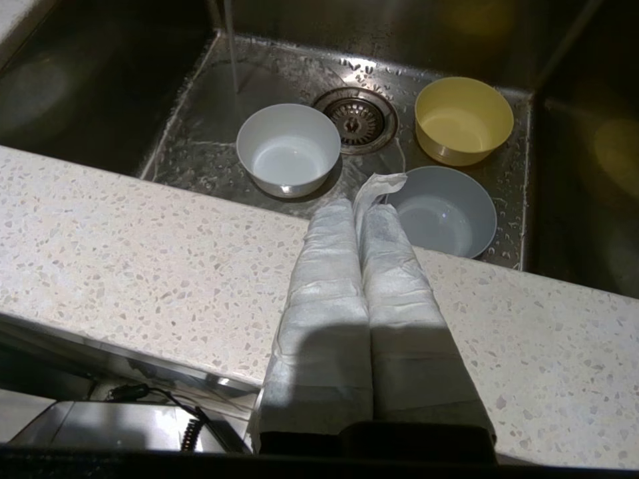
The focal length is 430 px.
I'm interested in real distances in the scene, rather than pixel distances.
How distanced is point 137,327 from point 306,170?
12.58 inches

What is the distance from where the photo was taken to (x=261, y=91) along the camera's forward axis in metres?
0.571

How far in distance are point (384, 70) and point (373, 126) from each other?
102 millimetres

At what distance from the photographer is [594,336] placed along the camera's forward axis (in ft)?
0.739

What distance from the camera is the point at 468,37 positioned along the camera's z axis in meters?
0.530

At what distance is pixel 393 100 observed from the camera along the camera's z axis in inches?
22.47

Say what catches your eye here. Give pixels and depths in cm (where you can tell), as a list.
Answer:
- yellow bowl [462,118]: 53.4 cm
- speckled counter [84,233]
- pale grey bowl [442,211]: 46.9 cm
- white bowl [287,148]: 51.6 cm

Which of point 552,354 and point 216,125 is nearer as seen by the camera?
point 552,354

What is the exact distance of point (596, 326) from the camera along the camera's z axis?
0.228m

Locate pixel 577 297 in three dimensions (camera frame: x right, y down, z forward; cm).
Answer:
(14.2, 3.2, 23.6)

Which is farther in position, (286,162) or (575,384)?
(286,162)

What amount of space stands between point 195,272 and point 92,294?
0.056 metres

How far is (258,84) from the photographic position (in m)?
0.576

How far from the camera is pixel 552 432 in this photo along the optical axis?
20.2 cm

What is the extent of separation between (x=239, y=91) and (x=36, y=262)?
40.1 centimetres

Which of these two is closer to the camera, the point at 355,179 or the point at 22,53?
the point at 22,53

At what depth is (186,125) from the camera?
546 millimetres

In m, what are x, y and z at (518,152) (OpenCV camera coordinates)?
(0.242, -0.106, 0.524)
